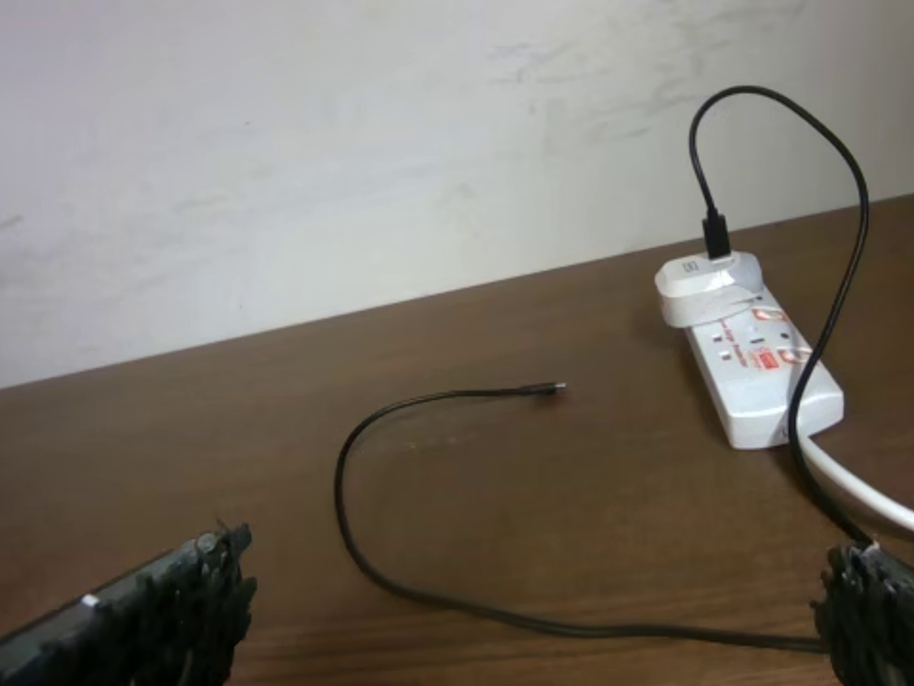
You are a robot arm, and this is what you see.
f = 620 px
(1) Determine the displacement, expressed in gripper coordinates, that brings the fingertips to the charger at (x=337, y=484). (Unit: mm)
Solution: left 133 mm, down 180 mm, forward 253 mm
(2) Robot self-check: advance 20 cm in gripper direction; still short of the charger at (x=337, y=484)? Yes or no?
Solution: yes
